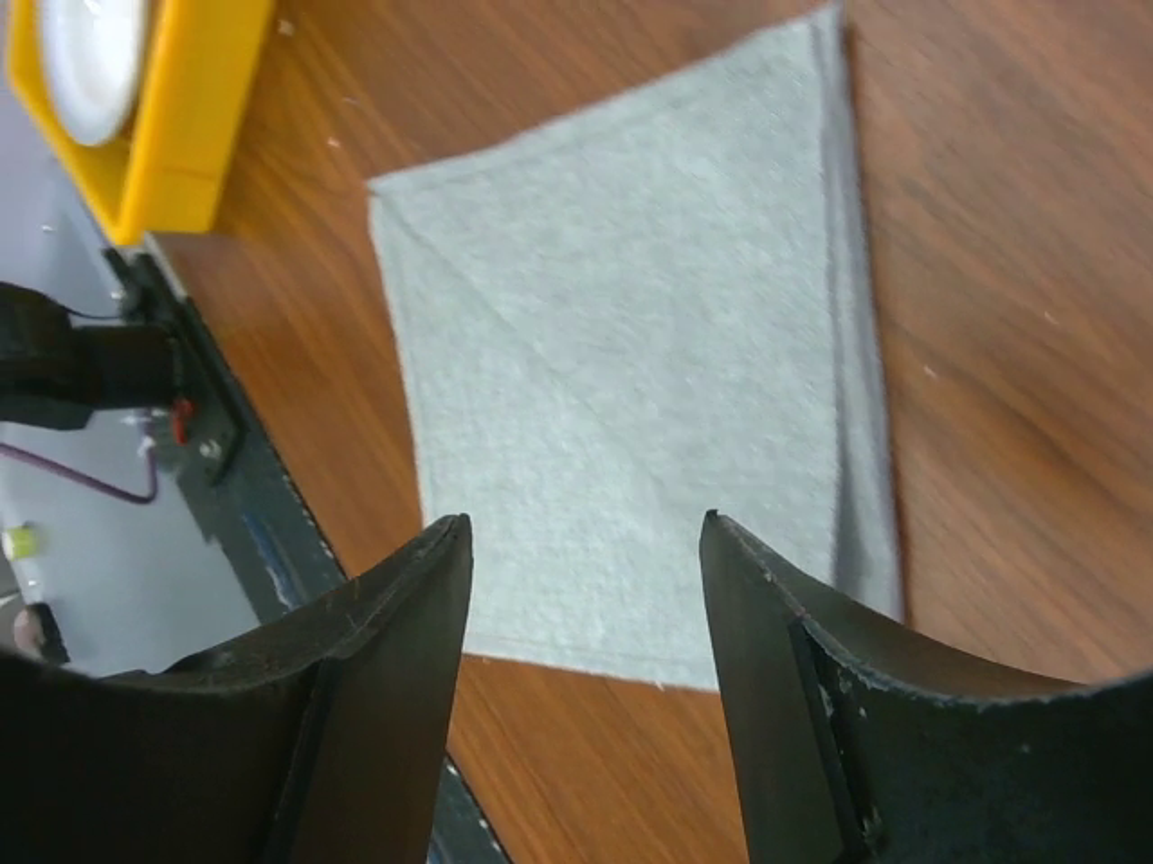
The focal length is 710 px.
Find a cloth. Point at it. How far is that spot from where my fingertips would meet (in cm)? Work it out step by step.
Where the fingertips would meet: pixel (584, 528), depth ≈ 14.9 cm
Cloth: pixel (626, 288), depth ≈ 30.1 cm
Ahead = object depth - fingertip depth = 30.1 - 14.9 = 15.2 cm
Right of the fingertips ≈ 1.6 cm
Down from the fingertips ≈ -8.3 cm
Total distance = √(ahead² + right² + down²) = √(15.2² + 1.6² + (-8.3)²) = 17.4 cm
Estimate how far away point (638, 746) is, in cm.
32.9
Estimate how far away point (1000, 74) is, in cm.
21.5
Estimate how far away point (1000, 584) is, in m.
0.231
